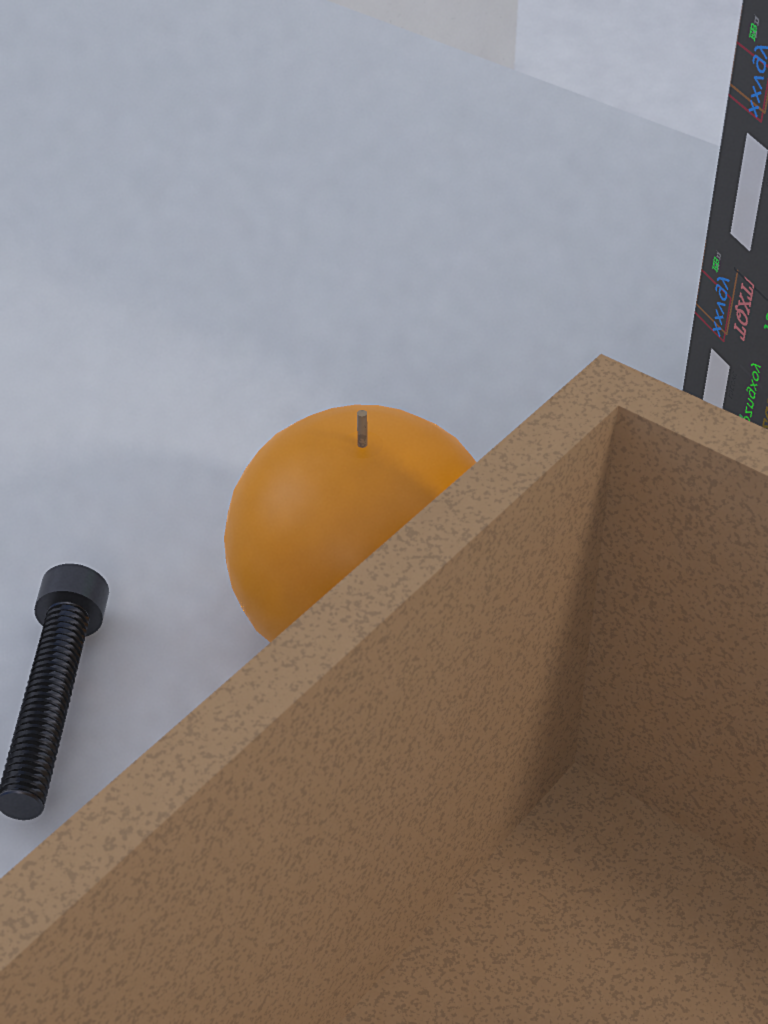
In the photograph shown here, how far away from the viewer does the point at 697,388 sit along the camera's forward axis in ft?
1.606

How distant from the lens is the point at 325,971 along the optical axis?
0.356m

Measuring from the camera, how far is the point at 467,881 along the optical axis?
1.323ft

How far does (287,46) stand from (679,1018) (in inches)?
18.37

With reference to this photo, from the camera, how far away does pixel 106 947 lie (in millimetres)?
276

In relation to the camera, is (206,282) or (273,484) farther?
(206,282)

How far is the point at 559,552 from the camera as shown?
35.9 cm

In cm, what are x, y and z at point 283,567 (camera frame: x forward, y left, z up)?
(41.4, 2.5, -1.4)

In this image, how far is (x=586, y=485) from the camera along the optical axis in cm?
35.5

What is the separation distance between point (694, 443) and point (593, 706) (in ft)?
0.307

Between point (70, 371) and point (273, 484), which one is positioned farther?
point (70, 371)

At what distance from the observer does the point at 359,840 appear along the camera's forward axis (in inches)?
13.39

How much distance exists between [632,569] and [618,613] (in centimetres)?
1.6

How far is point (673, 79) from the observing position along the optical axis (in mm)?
2181

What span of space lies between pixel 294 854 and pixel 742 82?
22.9 centimetres

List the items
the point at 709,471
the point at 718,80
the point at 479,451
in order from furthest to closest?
the point at 718,80 → the point at 479,451 → the point at 709,471

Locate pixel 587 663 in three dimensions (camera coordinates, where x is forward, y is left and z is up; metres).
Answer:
(0.404, -0.049, -0.036)

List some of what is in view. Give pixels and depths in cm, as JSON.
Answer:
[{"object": "bolt", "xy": [50, 684], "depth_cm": 43.3}]
